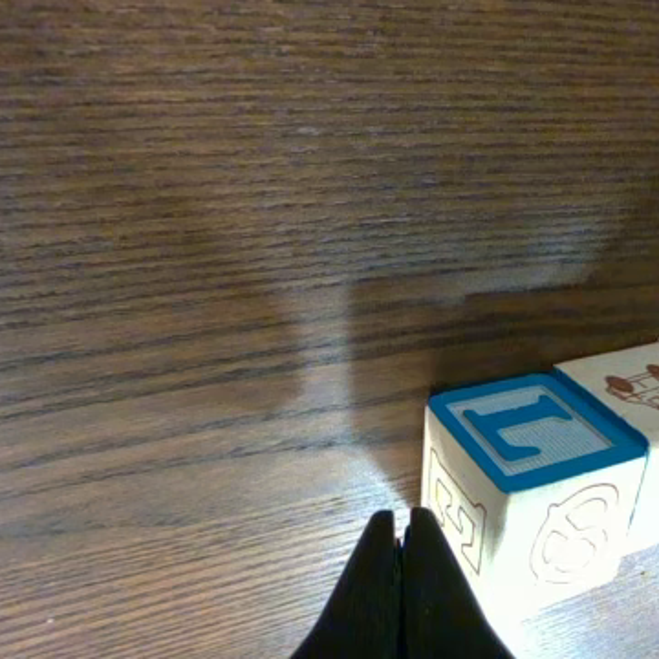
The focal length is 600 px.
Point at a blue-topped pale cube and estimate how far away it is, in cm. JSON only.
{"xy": [535, 458], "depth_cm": 10.1}
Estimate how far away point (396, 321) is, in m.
0.11
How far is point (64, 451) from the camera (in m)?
0.09
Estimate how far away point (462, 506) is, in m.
0.11
